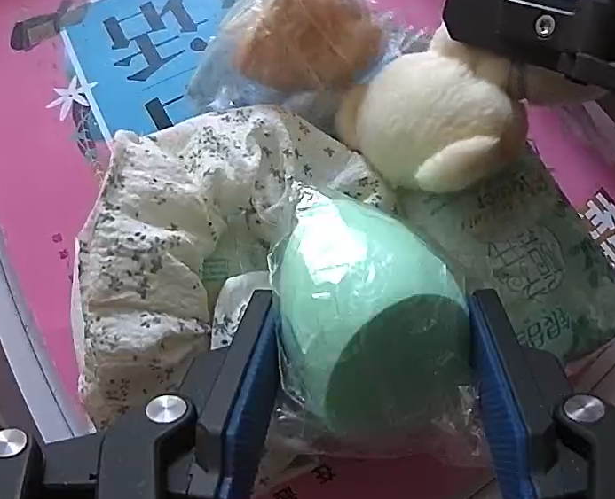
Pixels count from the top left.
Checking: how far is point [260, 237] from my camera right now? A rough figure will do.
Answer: 5 in.
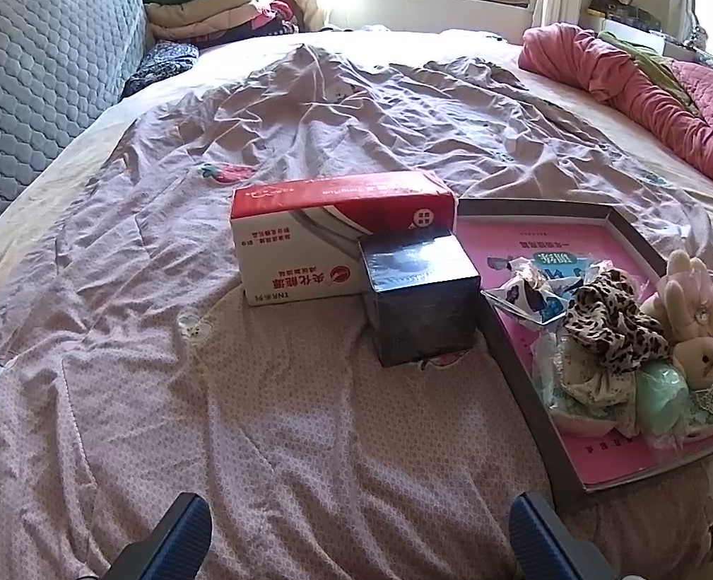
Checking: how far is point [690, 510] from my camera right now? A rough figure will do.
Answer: 9 in.
